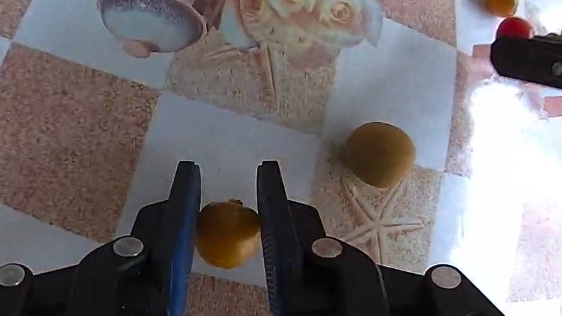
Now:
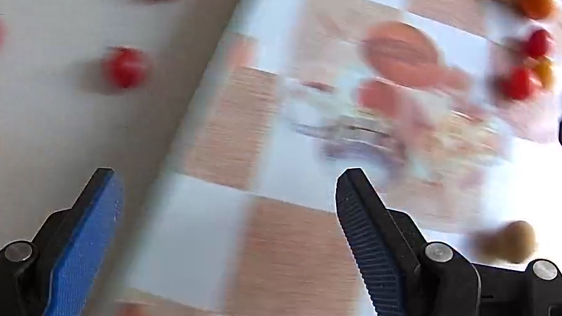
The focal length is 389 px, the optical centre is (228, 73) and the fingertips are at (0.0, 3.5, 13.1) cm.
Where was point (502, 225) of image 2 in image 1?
[361, 127]
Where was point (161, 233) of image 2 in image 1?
out of view
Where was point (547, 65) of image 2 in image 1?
out of view
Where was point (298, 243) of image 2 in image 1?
[59, 106]
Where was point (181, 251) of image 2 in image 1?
out of view
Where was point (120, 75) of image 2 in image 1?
out of view
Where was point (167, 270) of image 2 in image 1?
out of view
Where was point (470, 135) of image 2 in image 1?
[315, 3]
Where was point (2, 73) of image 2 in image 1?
out of view
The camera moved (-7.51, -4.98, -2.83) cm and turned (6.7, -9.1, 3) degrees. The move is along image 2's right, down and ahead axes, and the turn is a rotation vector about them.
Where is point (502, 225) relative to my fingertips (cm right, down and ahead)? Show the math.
In image 1: (361, 127)
Lens distortion: too large to triangulate
Depth ~ 16.9 cm
Right of the camera ~ 15.6 cm
Down from the camera ~ 8.7 cm
Offset = (right, down, depth) - fingertips = (15.6, 8.7, 16.9) - (0.0, 3.5, 13.1) = (15.6, 5.2, 3.8) cm
Is that point where the fingertips would close? no
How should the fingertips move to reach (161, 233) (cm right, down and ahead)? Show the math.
In image 1: out of view, so can't triangulate
Depth ~ 17.2 cm
Right of the camera ~ -3.2 cm
Down from the camera ~ 7.6 cm
Offset = (right, down, depth) - fingertips = (-3.2, 7.6, 17.2) - (0.0, 3.5, 13.1) = (-3.2, 4.1, 4.1) cm
Is that point where the fingertips would close? no
